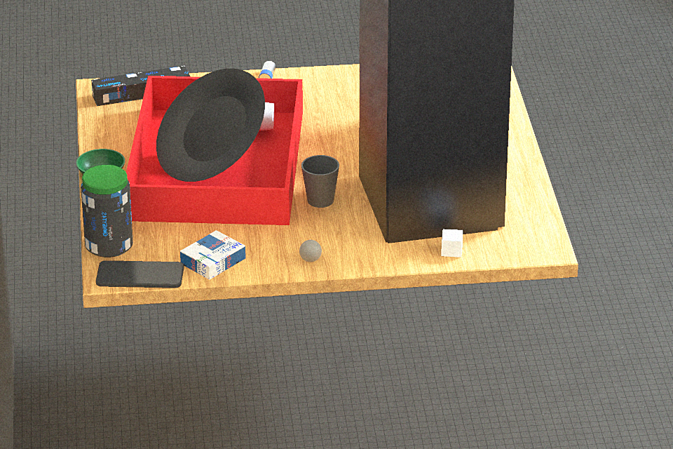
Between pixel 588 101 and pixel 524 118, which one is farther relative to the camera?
pixel 588 101

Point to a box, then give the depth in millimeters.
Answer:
(128,85), 4748 millimeters

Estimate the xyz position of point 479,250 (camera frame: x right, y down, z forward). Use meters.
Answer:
(0.255, 0.046, 4.329)

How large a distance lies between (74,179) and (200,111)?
4.201 feet

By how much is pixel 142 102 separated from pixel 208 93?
0.499 feet

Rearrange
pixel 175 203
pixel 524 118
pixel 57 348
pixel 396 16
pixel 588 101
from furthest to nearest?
pixel 588 101
pixel 57 348
pixel 524 118
pixel 175 203
pixel 396 16

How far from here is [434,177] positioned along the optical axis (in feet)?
14.074

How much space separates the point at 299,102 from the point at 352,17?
6.034 ft

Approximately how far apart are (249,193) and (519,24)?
7.131 ft

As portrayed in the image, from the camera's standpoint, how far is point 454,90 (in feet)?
13.780

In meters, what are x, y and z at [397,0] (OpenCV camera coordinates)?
(0.102, -0.377, 4.078)

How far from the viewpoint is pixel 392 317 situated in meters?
5.285

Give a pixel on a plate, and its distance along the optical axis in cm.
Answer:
(210, 125), 450.3 cm

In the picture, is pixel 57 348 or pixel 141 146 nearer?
pixel 141 146

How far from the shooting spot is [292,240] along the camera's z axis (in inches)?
171.43

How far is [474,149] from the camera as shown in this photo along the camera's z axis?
427.5 centimetres

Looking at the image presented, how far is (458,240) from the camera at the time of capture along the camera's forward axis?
14.079 ft

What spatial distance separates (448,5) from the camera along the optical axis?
4.104 meters

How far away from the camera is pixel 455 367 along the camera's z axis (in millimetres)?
5131
